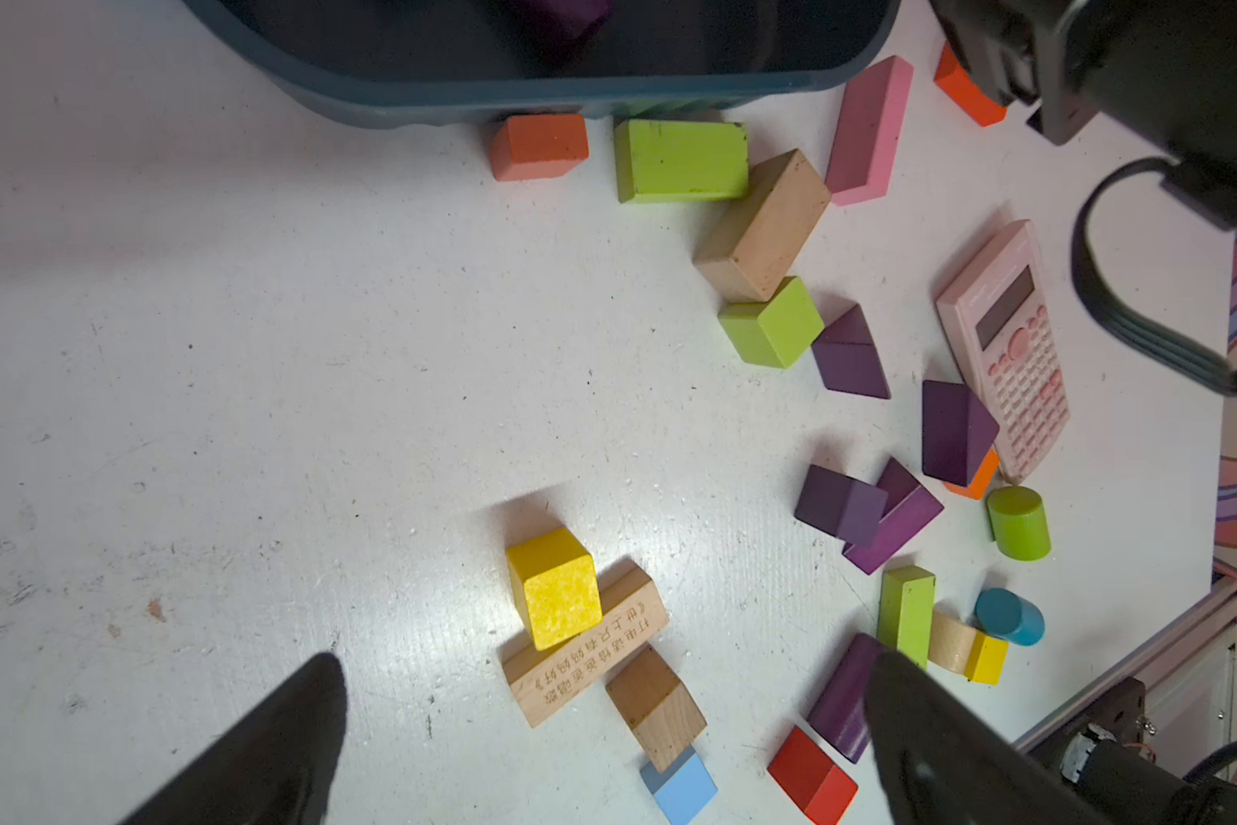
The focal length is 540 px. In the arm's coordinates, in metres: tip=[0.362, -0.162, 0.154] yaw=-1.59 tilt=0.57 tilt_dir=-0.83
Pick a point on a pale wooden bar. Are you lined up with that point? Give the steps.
Pale wooden bar: pixel (585, 645)
Where the gripper would land: (462, 487)
Offset right in the image ≈ 0.047 m
Offset up in the image ≈ -0.068 m
Image right, in the arm's axes = (cos(yaw), sin(yaw)) = (cos(-1.59), sin(-1.59)) = (-0.019, -1.000)
Image up, in the arm's axes = (-sin(yaw), cos(yaw)) = (1.000, -0.019)
Move = offset right * image right + offset up * image up = 0.047 * (-0.019, -1.000) + (-0.068) * (1.000, -0.019) = (-0.069, -0.046) m
Goal = tip + move = (0.362, -0.162) + (-0.069, -0.046) = (0.293, -0.208) m
Length of the move = sqrt((-0.069)^2 + (-0.046)^2) = 0.083 m
Lined up (within 0.02 m)? 0.083 >= 0.02, so no
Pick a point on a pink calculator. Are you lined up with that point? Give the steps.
Pink calculator: pixel (1009, 346)
Where the gripper would land: (462, 487)
Offset right in the image ≈ 0.329 m
Offset up in the image ≈ 0.048 m
Image right, in the arm's axes = (cos(yaw), sin(yaw)) = (cos(-1.59), sin(-1.59)) = (-0.019, -1.000)
Image up, in the arm's axes = (-sin(yaw), cos(yaw)) = (1.000, -0.019)
Move = offset right * image right + offset up * image up = 0.329 * (-0.019, -1.000) + 0.048 * (1.000, -0.019) = (0.042, -0.330) m
Goal = tip + move = (0.362, -0.162) + (0.042, -0.330) = (0.404, -0.492) m
Length of the move = sqrt(0.042^2 + (-0.330)^2) = 0.333 m
Lined up (within 0.02 m)? 0.333 >= 0.02, so no
